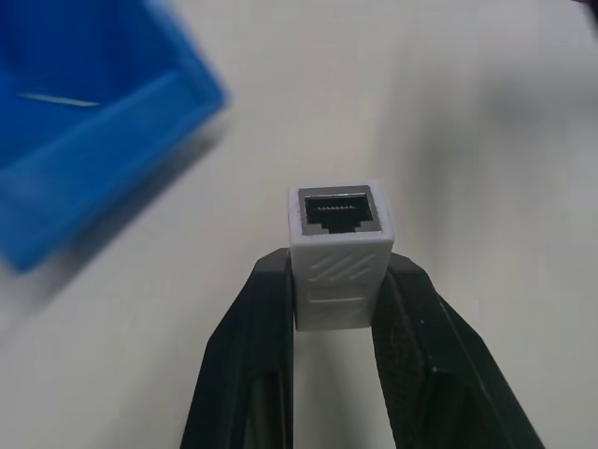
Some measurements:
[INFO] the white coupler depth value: 7.4 cm
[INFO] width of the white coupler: 2.0 cm
